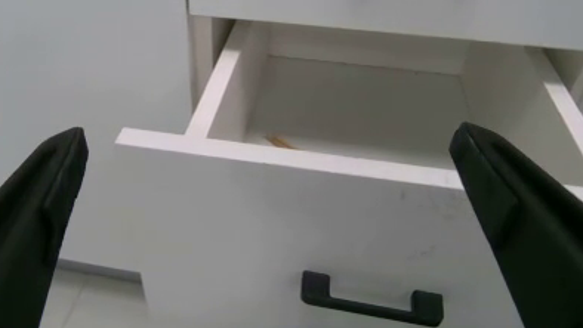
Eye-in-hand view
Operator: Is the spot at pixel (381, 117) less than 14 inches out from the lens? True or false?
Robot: False
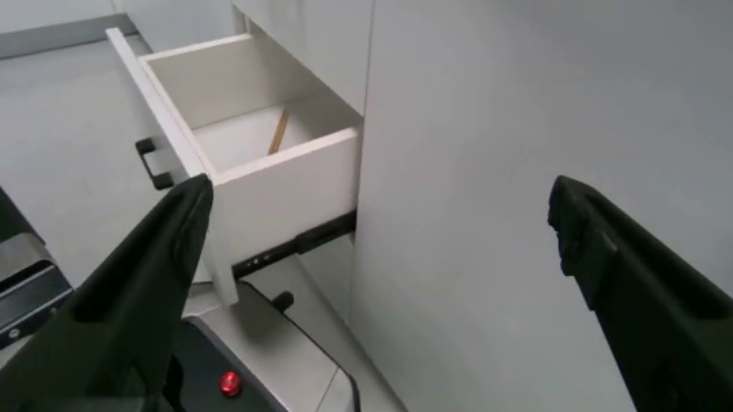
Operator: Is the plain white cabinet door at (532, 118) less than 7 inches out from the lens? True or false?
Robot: False
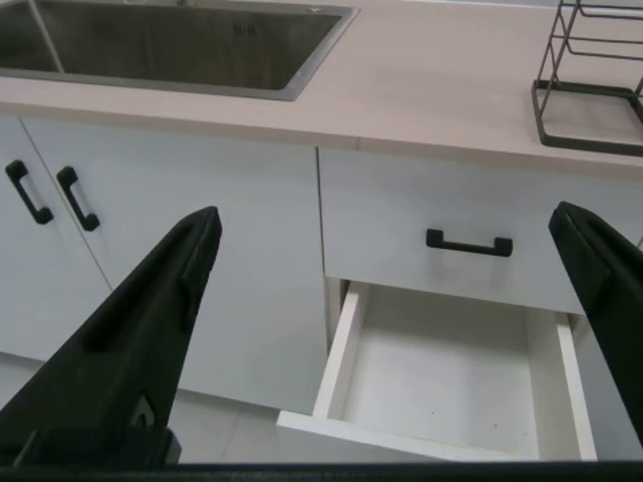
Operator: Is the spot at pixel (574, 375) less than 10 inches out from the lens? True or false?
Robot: False
